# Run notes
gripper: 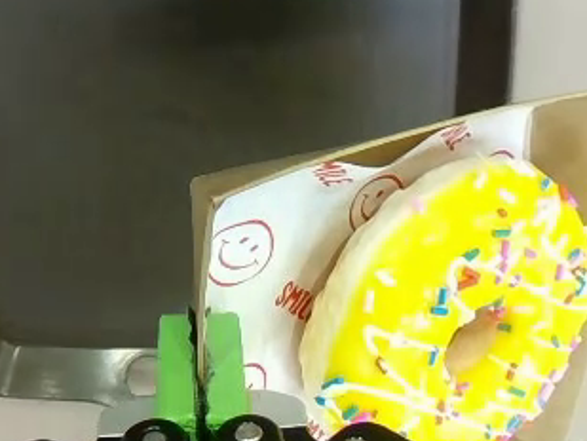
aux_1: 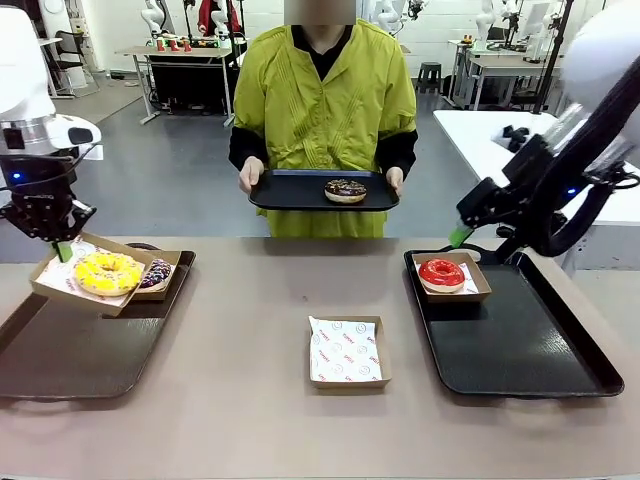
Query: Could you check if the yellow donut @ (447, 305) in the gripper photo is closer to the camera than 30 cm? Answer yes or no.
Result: yes
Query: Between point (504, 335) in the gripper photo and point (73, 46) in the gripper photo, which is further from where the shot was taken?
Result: point (73, 46) in the gripper photo
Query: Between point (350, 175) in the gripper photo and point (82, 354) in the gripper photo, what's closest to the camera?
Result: point (350, 175) in the gripper photo
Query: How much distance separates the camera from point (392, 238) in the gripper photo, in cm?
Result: around 15.9 cm
